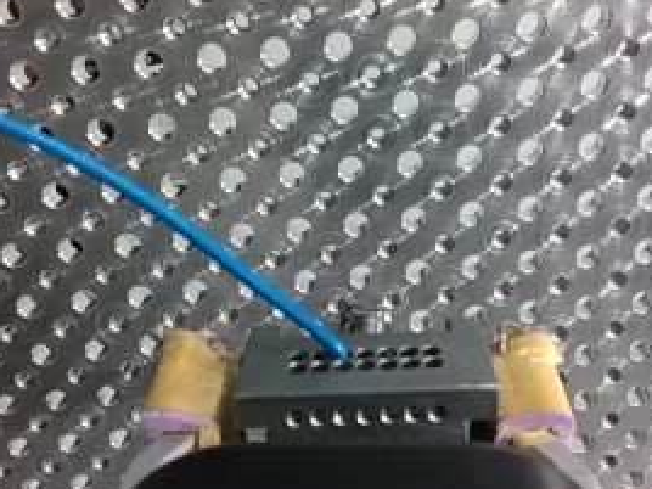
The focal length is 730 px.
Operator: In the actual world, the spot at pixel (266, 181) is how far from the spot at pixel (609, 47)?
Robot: 11.9 cm
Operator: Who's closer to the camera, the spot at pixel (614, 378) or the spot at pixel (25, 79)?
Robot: the spot at pixel (25, 79)
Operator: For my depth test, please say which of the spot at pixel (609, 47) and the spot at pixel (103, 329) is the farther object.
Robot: the spot at pixel (103, 329)
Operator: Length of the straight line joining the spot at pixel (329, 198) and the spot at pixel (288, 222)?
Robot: 1.7 cm
